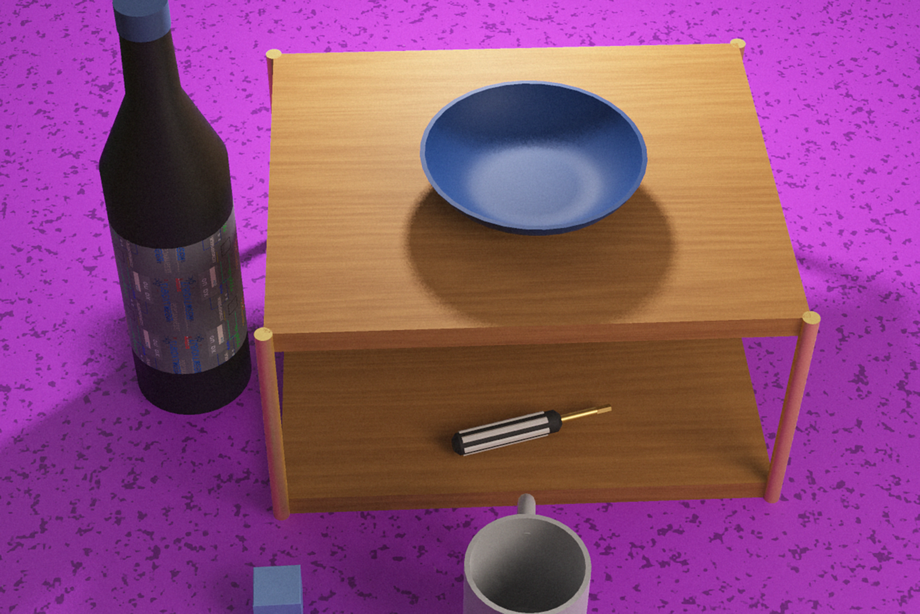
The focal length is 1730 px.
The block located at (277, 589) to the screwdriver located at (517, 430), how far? about 186 mm
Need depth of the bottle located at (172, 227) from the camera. about 1013 mm
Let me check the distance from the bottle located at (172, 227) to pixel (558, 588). about 307 mm
